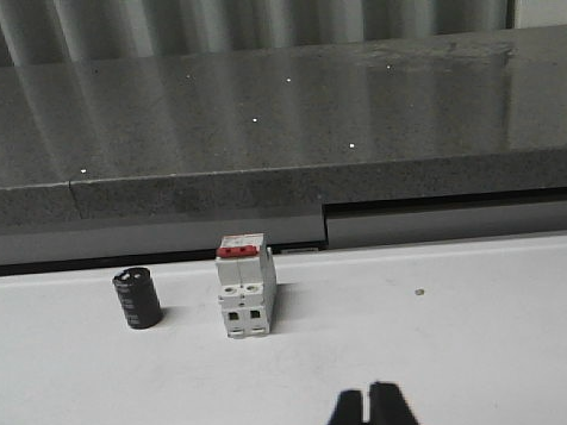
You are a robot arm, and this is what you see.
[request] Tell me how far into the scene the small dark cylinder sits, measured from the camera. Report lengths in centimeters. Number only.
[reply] 48.5
